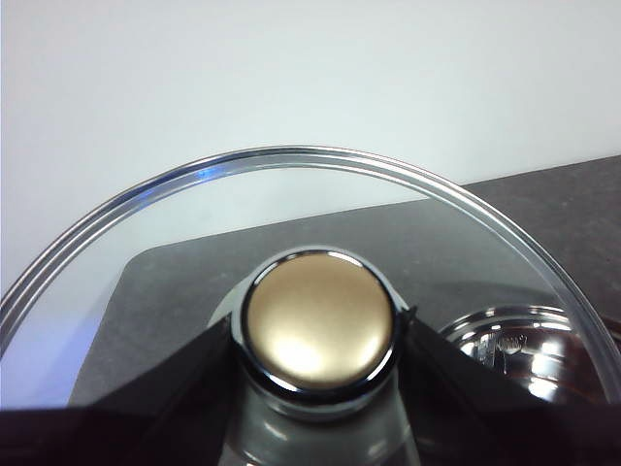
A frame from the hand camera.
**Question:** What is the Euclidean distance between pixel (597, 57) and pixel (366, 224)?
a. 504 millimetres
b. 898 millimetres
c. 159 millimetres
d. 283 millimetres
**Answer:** a

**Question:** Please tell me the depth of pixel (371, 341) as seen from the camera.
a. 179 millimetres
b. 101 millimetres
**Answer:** b

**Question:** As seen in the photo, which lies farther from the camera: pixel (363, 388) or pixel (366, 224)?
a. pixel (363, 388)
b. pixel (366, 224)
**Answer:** b

